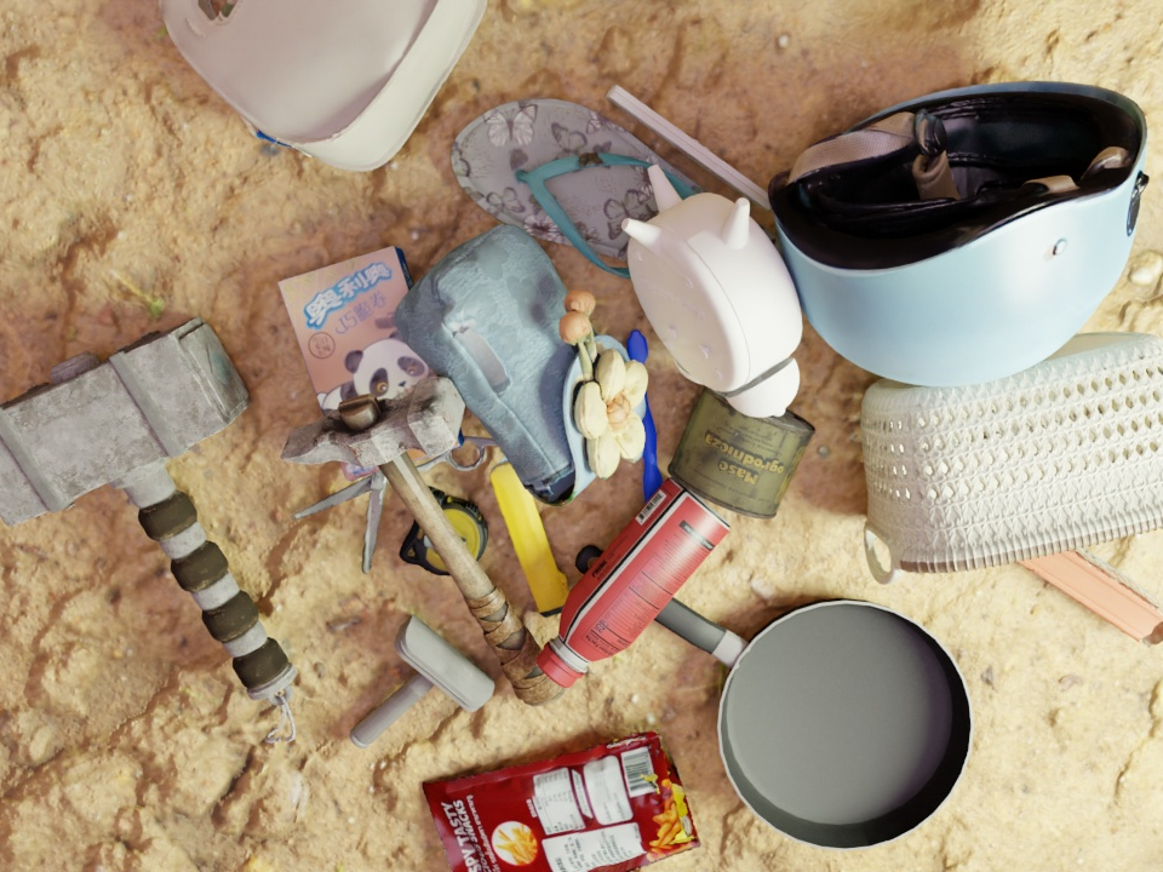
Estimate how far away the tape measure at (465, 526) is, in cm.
85.4
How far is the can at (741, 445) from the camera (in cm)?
82.8
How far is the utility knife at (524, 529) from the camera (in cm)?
86.2
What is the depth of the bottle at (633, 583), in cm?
84.4
